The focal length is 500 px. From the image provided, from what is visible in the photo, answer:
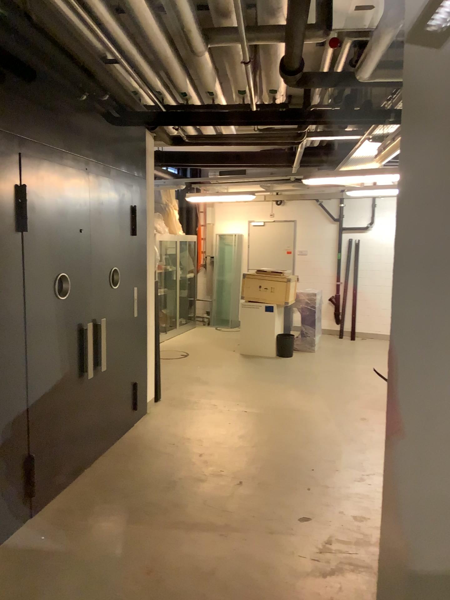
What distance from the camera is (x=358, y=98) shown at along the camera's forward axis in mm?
2250

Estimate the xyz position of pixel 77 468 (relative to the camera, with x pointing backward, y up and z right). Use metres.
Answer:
(-3.98, -1.40, -1.17)

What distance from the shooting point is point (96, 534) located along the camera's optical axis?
3.17 m

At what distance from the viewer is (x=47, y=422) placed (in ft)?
11.7

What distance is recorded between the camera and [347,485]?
3875mm

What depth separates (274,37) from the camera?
8.83ft

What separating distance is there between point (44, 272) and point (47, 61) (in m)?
1.04

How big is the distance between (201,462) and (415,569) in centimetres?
362

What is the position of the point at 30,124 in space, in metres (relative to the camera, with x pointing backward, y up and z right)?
(-2.37, 0.80, -0.92)

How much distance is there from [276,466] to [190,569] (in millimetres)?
3683

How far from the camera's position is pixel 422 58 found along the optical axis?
0.77 metres

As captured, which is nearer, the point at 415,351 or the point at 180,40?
the point at 415,351

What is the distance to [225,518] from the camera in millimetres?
3395

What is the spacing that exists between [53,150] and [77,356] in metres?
2.10

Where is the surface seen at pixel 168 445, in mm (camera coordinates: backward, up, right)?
(-4539, -1381, -503)

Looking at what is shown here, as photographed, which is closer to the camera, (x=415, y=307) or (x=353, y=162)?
(x=415, y=307)

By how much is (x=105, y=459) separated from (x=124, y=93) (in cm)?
307

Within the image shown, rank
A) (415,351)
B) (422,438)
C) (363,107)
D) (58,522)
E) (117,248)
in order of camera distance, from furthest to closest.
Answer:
(117,248)
(58,522)
(363,107)
(415,351)
(422,438)

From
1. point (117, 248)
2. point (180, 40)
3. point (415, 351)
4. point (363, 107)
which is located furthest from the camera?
point (117, 248)

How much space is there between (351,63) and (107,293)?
115 inches

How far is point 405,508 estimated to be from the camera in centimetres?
84

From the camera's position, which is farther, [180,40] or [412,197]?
[180,40]

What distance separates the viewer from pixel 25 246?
2512mm
